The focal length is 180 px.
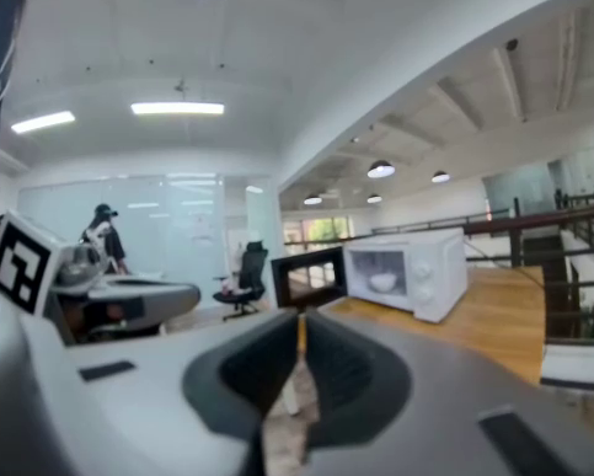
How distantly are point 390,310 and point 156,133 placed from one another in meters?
4.14

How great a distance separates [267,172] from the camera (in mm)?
3478

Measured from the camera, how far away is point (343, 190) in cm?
572.1

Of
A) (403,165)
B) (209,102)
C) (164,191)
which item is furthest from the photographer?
(403,165)

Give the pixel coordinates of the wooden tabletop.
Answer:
(504, 329)

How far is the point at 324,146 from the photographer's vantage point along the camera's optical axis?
7.031ft

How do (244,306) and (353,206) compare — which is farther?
(353,206)

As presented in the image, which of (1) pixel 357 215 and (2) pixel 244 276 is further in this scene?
(1) pixel 357 215

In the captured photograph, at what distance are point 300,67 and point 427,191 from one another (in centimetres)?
477.5

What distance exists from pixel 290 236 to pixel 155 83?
4.39 meters

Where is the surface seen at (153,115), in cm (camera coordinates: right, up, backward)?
(-250.2, 204.5, -230.1)

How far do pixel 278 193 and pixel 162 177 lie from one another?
223.5 centimetres

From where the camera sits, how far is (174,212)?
9.364ft

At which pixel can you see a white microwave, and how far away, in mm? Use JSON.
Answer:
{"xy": [426, 268], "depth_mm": 444}

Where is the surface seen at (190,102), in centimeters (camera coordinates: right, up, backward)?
(-135.7, 165.5, -177.1)

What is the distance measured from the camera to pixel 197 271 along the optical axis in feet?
9.86

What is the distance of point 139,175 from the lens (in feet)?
8.32

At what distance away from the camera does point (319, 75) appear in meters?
1.93

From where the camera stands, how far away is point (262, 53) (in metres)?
1.91
